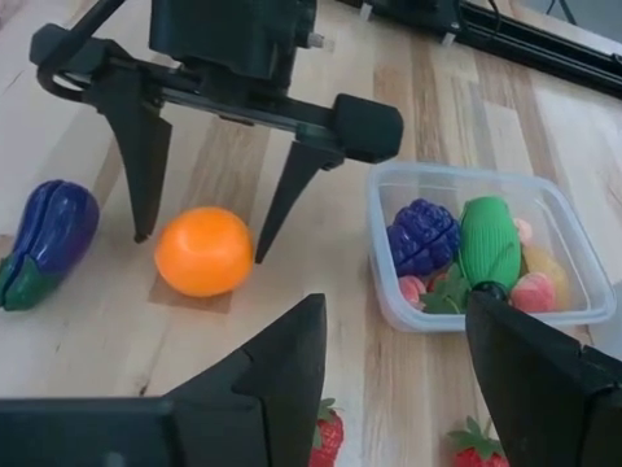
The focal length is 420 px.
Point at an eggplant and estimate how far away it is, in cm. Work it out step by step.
Location: (61, 214)
Edges: (19, 310), (75, 184)
Size in the image = √((75 − 19)² + (310 − 184)²) = 138 px
True size ≈ 7.1 cm
Distance from the camera = focal length × true size ÷ size in the image = 420 × 7.1 ÷ 138 = 21.6 cm
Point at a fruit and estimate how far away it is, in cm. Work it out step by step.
Location: (424, 231)
Edges: (415, 199), (432, 271)
Size in the image = √((432 − 415)² + (271 − 199)²) = 74 px
True size ≈ 5.1 cm
Distance from the camera = focal length × true size ÷ size in the image = 420 × 5.1 ÷ 74 = 28.9 cm
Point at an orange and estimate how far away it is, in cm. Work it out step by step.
Location: (205, 244)
Edges: (156, 264), (250, 240)
Size in the image = √((250 − 156)² + (264 − 240)²) = 97 px
True size ≈ 5.2 cm
Distance from the camera = focal length × true size ÷ size in the image = 420 × 5.2 ÷ 97 = 22.5 cm
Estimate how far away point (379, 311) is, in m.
0.288
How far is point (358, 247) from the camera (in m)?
0.312
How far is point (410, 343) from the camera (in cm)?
28.2
